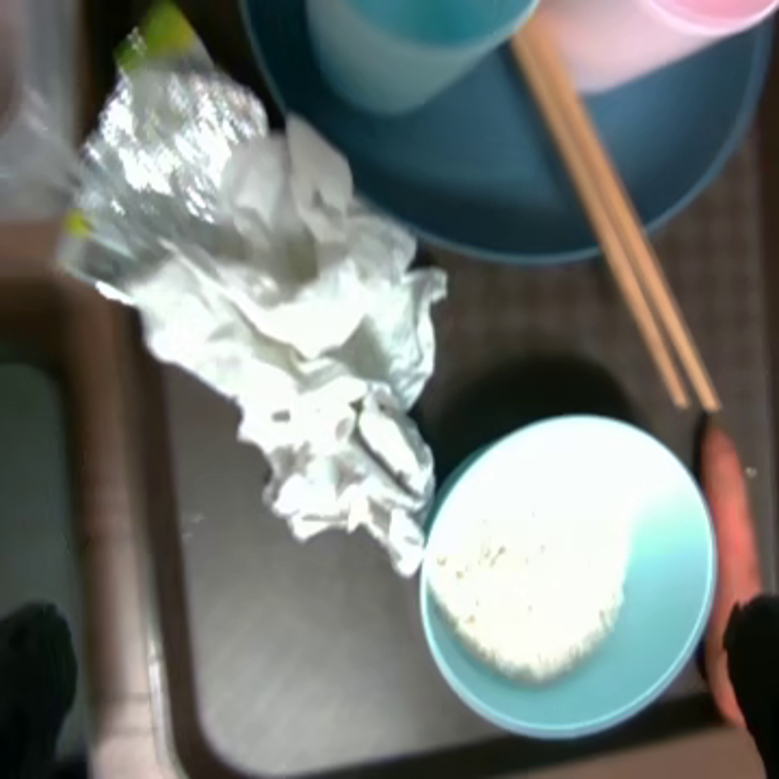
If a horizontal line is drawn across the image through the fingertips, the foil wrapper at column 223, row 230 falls above it.
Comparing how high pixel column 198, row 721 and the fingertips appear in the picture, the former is lower.
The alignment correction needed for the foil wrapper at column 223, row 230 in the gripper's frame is 2.3 inches to the left and 0.6 inches up.
